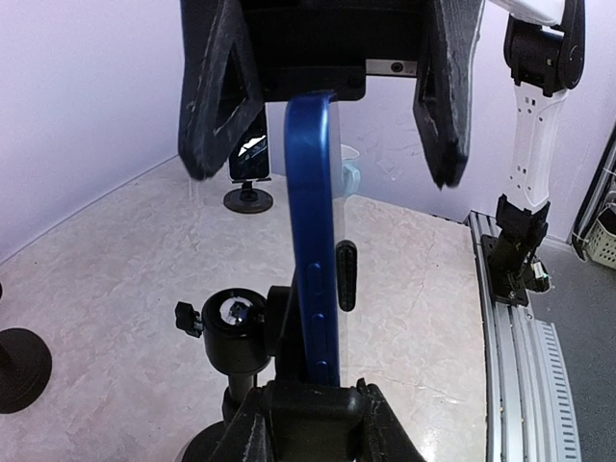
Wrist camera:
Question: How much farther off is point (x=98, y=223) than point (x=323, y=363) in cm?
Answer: 43.9cm

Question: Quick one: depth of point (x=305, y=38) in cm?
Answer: 11.7cm

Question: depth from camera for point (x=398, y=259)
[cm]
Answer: 53.9cm

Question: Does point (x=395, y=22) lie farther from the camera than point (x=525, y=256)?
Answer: no

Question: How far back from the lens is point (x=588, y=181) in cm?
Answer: 59.1cm

